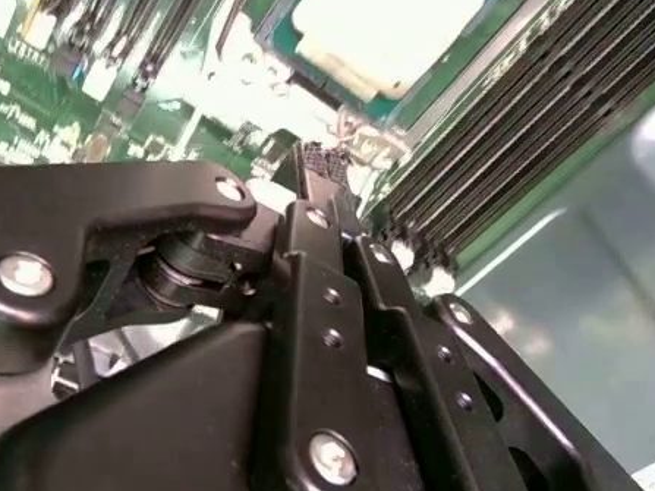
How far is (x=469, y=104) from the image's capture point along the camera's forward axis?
0.640ft

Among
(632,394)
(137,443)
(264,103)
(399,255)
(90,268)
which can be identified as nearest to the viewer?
(137,443)

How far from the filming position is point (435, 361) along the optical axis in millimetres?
100

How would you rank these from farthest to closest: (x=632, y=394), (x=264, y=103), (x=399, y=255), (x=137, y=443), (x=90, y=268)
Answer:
(x=399, y=255) > (x=264, y=103) > (x=632, y=394) > (x=90, y=268) > (x=137, y=443)

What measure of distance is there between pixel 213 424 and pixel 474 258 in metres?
0.17

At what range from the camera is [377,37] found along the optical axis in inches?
6.84

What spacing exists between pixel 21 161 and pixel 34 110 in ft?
0.07

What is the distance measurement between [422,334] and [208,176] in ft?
0.17

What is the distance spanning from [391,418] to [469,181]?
13.4 cm

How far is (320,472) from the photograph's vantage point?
64 millimetres

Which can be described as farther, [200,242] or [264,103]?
[264,103]

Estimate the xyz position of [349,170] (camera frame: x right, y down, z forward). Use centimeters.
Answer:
(0.7, -2.6, 20.5)

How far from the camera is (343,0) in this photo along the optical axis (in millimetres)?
167

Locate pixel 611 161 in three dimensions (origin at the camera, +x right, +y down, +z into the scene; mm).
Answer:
(94, -27, 204)

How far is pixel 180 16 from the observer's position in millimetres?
172

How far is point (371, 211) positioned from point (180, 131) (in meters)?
0.07

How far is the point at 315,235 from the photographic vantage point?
0.13 meters

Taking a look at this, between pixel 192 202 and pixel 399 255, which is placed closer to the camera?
pixel 192 202

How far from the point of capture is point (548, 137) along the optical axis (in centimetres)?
20.2

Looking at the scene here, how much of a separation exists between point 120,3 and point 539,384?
0.15 m

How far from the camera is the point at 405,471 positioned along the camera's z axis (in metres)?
0.08

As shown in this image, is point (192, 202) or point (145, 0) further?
point (145, 0)

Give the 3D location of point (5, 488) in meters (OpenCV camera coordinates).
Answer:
(-0.031, 0.023, 0.051)
